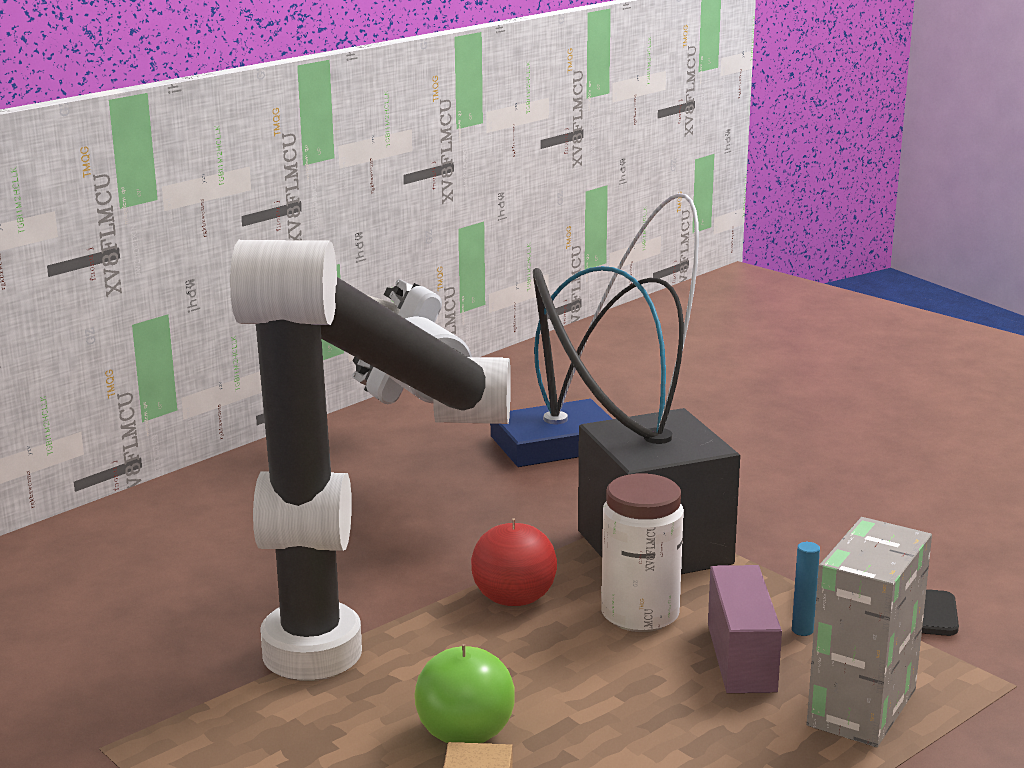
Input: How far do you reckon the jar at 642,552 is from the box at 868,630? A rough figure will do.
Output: 0.2 m
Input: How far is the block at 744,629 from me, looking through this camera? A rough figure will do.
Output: 1.3 m
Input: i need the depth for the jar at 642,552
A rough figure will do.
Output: 1.4 m
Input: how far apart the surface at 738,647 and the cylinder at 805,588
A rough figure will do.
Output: 0.1 m
